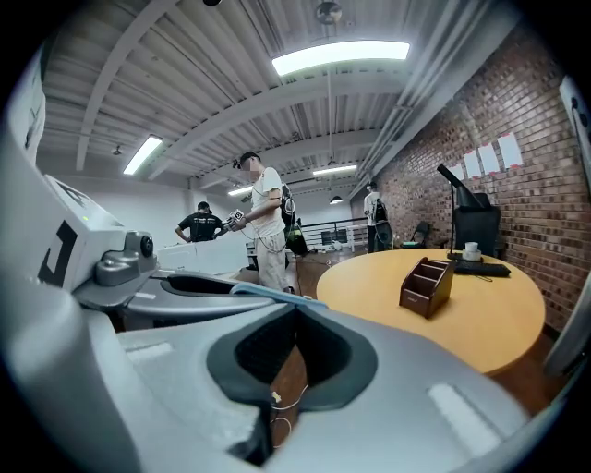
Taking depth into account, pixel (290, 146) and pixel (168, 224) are 369 cm apart.
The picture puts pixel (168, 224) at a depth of 288 cm.
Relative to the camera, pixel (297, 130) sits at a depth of 252 cm.
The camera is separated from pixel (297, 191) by 504 cm.
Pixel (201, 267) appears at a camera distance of 86 cm.
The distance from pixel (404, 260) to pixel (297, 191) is 473 cm.
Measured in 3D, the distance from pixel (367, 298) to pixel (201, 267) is 101 cm.
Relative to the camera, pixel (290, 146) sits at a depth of 296 cm.
